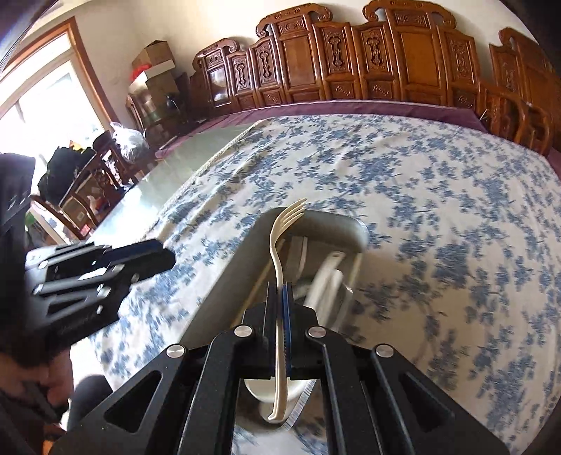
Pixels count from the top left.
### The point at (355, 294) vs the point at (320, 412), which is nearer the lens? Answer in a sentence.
The point at (320, 412) is nearer the lens.

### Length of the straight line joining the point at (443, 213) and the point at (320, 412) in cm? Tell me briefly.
Around 27.8 cm, point to point.

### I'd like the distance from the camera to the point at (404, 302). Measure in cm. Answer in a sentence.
The depth is 18.2 cm.

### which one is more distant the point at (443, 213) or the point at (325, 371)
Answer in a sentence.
The point at (443, 213) lies farther out.

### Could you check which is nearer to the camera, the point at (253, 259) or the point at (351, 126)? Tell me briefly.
The point at (253, 259).

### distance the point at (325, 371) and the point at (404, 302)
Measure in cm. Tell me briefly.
approx 16.4 cm

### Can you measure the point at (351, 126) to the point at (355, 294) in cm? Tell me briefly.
Close to 43.0 cm.

